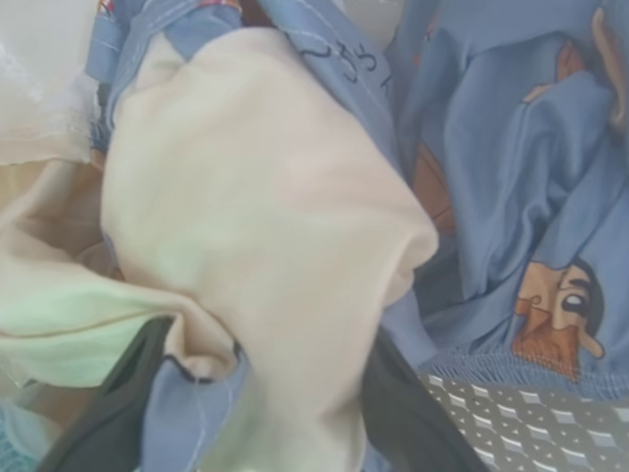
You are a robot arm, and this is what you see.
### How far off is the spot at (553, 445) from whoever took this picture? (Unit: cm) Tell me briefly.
The spot at (553, 445) has a depth from the camera of 16.2 cm.

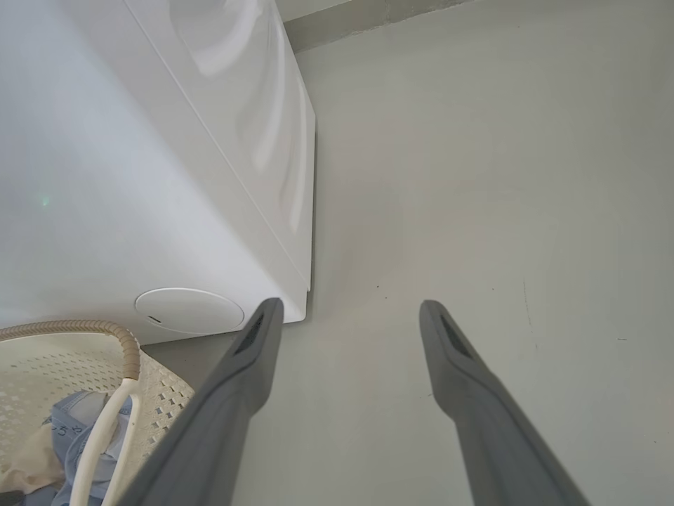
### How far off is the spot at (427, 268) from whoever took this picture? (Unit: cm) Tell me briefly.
The spot at (427, 268) has a depth from the camera of 39.6 cm.

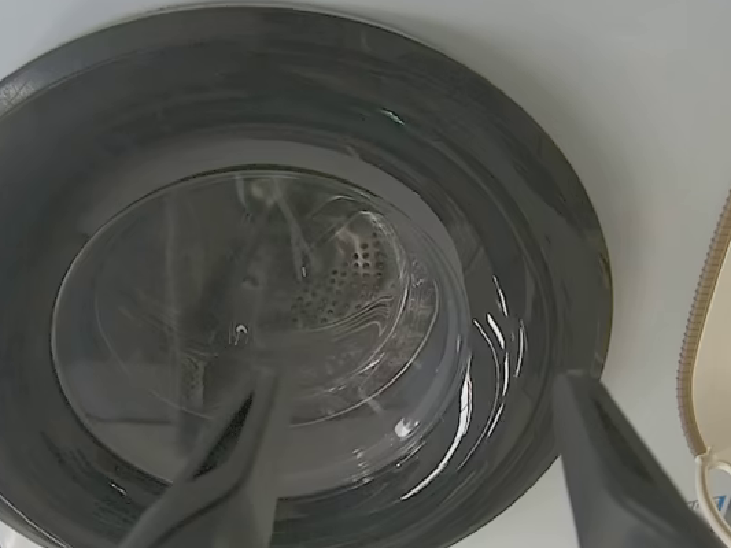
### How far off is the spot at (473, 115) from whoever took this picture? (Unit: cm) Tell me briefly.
The spot at (473, 115) has a depth from the camera of 38.0 cm.

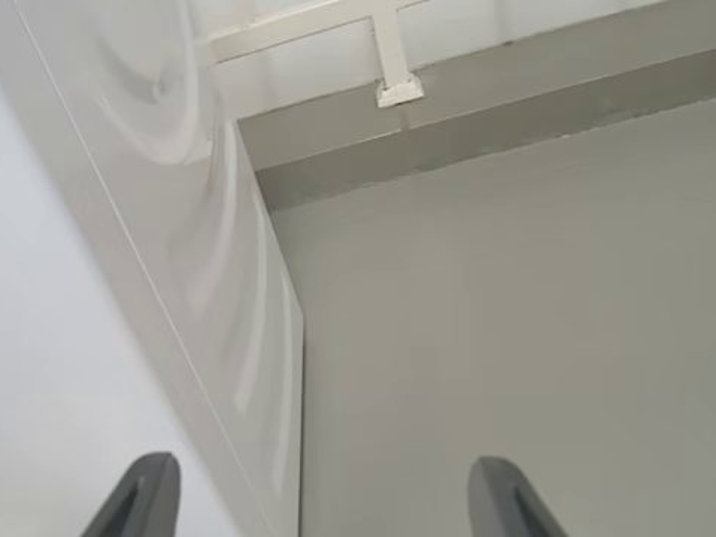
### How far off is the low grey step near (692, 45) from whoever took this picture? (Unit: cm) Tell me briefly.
The low grey step near (692, 45) has a depth from the camera of 107.6 cm.

